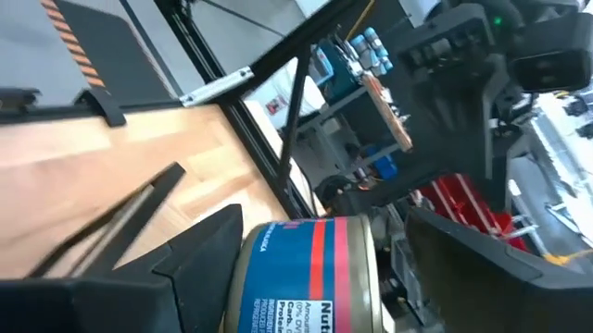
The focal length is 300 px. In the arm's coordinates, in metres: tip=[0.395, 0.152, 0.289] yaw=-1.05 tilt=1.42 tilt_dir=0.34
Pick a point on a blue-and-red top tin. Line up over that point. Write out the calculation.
Blue-and-red top tin: pixel (306, 277)
Spot straight below the gripper: below the image
Gap right in the image ≈ -0.009 m
Gap up in the image ≈ -0.028 m (measured parallel to the ground, though from here the point appears above the landing spot)
Image right, in the arm's axes = (cos(yaw), sin(yaw)) = (cos(-1.05), sin(-1.05)) = (0.498, -0.867)
Image up, in the arm's axes = (-sin(yaw), cos(yaw)) = (0.867, 0.498)
Move = gap right × image right + gap up × image up = -0.009 × (0.498, -0.867) + (-0.028) × (0.867, 0.498) = (-0.029, -0.006) m
Goal = tip + move = (0.395, 0.152) + (-0.029, -0.006) = (0.366, 0.146) m
Distance to move = √((-0.029)² + (-0.006)²) = 0.030 m
Lined up before the move (within 0.02 m)? 0.030 ≥ 0.02, so no
